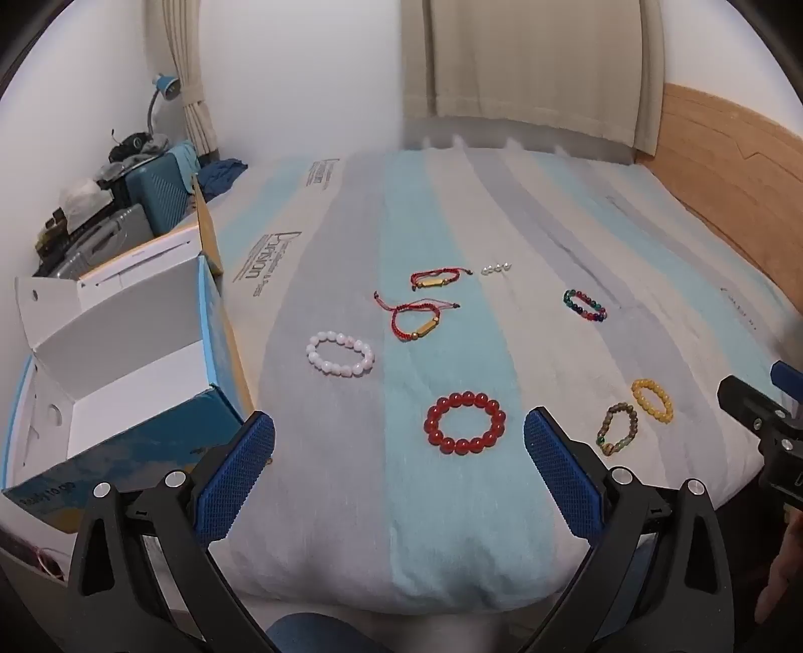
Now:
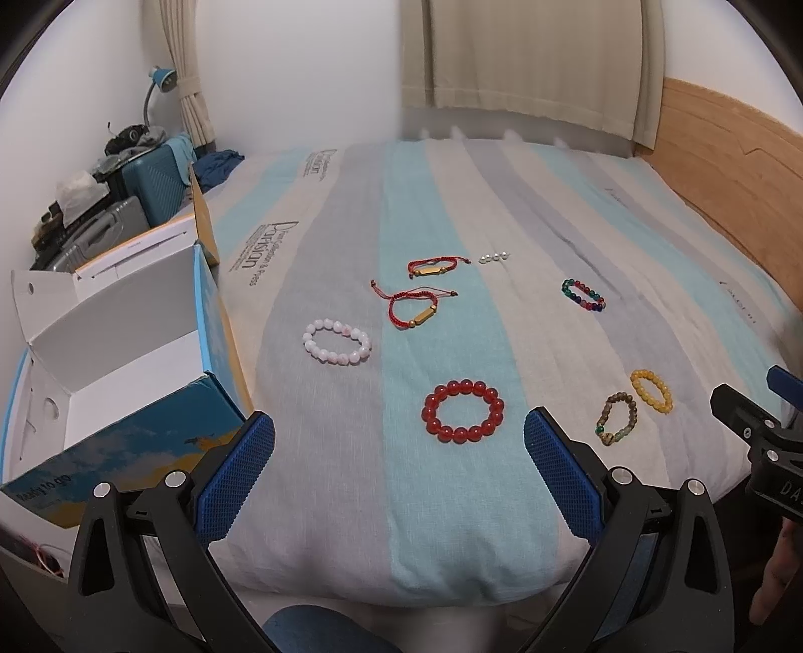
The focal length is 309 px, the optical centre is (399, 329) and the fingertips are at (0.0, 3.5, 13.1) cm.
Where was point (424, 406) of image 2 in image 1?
[426, 417]
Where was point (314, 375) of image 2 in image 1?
[317, 387]
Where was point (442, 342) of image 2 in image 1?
[444, 354]
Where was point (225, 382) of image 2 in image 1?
[229, 394]
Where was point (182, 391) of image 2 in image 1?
[188, 403]
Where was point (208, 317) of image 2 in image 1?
[212, 328]
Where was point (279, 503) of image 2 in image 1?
[281, 510]
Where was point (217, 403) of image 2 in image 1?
[222, 415]
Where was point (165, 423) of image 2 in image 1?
[171, 433]
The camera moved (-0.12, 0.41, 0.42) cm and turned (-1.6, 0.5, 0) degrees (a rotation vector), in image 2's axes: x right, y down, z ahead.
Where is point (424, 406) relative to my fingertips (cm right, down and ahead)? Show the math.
Match in image 1: (426, 417)
Lens distortion: small
Without the rotation = (426, 417) rotated by (1.6, -0.5, 0) degrees = (423, 408)
Parallax in y = 408 − 406 = 2 px, too small to triangulate
Depth ≈ 28.9 cm
Right of the camera = (x − centre x) × depth / focal length = (424 − 399) × 28.9 / 309 = 2.3 cm
Down from the camera = (y − centre y) × depth / focal length = (406 − 329) × 28.9 / 309 = 7.2 cm
From the fingertips = (right, down, depth) − fingertips = (2.3, 7.2, 28.9) − (0.0, 3.5, 13.1) = (2.3, 3.7, 15.8) cm
If I closed now, would that point be between the fingertips? no
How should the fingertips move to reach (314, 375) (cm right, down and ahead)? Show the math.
Match in image 1: (317, 387)
Lens distortion: small
Without the rotation = (317, 387) rotated by (1.6, -0.5, 0) degrees = (315, 378)
Parallax in y = 378 − 375 = 3 px, too small to triangulate
Depth ≈ 31.4 cm
Right of the camera ≈ -8.9 cm
Down from the camera ≈ 4.8 cm
From the fingertips = (right, down, depth) − fingertips = (-8.9, 4.8, 31.4) − (0.0, 3.5, 13.1) = (-8.9, 1.3, 18.3) cm
If I closed now, would that point be between the fingertips? no
